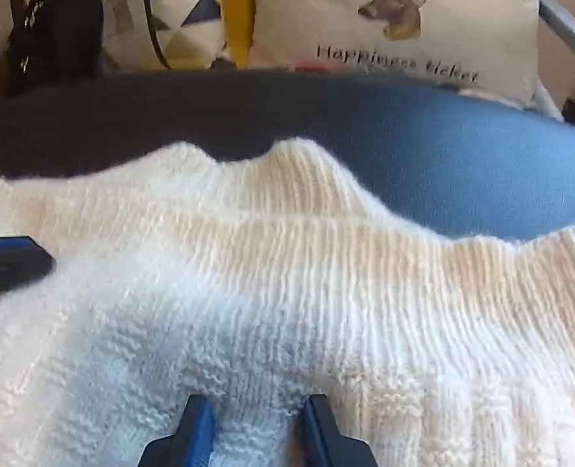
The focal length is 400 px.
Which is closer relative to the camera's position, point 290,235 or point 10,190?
point 290,235

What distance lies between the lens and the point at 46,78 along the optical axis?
614 millimetres

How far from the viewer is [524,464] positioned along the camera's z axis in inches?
3.35

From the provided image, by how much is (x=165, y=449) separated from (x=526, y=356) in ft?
0.377

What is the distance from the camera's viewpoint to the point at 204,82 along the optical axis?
304 mm

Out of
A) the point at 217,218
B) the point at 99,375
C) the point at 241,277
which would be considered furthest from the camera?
the point at 217,218

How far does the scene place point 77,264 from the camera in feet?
0.492

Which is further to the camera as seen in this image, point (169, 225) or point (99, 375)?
point (169, 225)

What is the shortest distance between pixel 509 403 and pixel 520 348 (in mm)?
23

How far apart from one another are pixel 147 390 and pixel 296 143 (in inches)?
5.49

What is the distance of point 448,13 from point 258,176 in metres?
0.555

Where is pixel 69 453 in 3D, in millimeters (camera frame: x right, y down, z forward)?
(-64, 63, 91)

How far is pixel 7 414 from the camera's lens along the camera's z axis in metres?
0.097

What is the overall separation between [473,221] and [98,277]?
0.179 meters

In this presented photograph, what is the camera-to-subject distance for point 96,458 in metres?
0.091

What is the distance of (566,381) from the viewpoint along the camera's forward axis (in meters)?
0.103

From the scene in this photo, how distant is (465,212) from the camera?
0.649 ft

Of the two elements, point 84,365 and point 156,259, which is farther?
point 156,259

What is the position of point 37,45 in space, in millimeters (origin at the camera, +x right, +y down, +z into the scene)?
(-466, -392, 609)

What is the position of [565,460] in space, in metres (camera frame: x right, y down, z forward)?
(0.086, 0.062, 0.084)

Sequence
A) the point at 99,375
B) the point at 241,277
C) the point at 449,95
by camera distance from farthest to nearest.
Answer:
the point at 449,95 → the point at 241,277 → the point at 99,375

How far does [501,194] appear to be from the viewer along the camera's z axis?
0.207 metres
